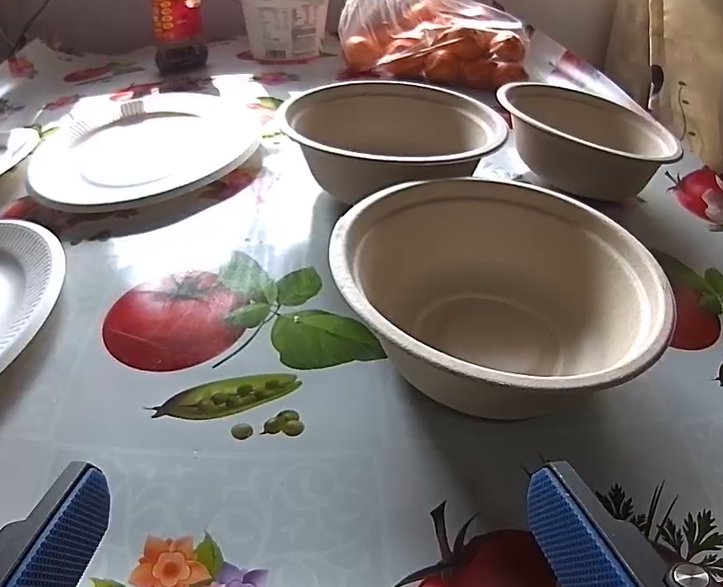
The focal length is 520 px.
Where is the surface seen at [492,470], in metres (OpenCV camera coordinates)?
(0.046, 0.060, 0.167)

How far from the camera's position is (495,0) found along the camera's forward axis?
69.1cm

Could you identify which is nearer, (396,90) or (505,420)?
(505,420)

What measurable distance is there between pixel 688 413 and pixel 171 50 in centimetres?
60.1

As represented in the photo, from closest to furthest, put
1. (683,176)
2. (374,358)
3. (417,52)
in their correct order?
(374,358), (683,176), (417,52)

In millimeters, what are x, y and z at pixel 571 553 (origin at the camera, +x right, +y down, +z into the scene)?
(42, 50, 86)

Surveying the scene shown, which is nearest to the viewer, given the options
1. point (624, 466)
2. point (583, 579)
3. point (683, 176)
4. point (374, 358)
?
point (583, 579)

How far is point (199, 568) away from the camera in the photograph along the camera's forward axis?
13.5 centimetres

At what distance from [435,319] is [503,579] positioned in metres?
0.116

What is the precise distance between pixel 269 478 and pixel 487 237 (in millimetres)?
144

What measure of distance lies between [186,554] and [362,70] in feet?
1.634

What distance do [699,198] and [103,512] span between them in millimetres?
420

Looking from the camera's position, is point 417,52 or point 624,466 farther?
point 417,52

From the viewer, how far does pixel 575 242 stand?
219 mm

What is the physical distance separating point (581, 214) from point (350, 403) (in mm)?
132

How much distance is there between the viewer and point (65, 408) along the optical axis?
0.178 m

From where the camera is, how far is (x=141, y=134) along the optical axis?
368 millimetres

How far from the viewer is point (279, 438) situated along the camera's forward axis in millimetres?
176

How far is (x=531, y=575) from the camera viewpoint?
5.31 inches

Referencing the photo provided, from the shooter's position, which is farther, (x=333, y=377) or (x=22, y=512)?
(x=333, y=377)

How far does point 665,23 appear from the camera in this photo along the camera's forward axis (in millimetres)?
494

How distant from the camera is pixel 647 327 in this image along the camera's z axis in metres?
0.164

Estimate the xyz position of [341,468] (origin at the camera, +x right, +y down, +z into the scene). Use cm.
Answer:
(-0.6, 5.9, 16.7)
